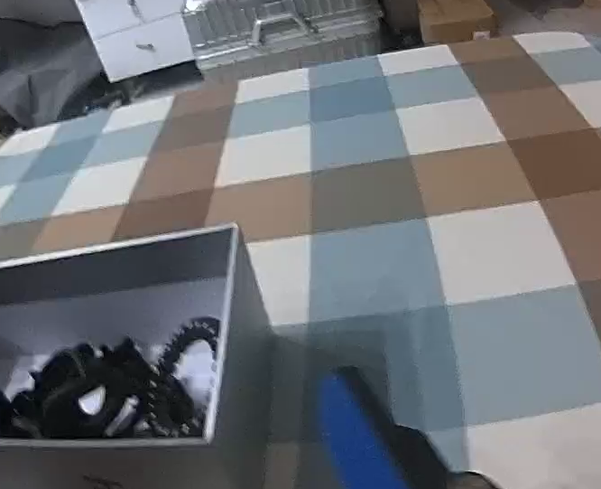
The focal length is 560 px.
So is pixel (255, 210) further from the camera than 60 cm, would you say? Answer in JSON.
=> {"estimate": false}
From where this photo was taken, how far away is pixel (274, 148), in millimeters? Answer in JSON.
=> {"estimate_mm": 377}
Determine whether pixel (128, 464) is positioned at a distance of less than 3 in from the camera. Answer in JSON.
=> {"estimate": false}
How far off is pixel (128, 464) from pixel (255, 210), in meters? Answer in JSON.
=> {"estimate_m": 0.200}
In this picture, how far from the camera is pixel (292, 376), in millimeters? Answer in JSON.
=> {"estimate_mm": 227}
